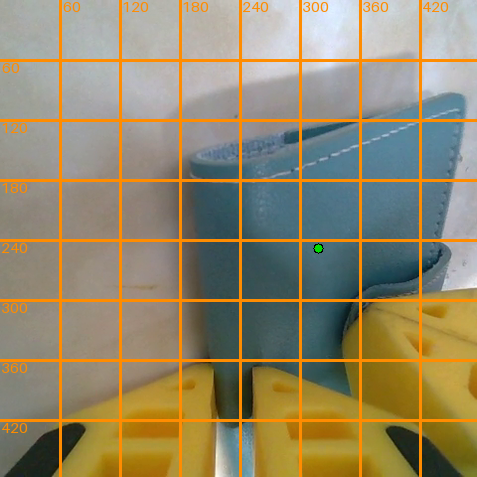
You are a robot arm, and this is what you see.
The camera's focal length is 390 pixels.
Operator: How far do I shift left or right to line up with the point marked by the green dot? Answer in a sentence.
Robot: I'd say 17 millimetres right.
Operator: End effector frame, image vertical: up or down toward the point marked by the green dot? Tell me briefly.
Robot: Up.
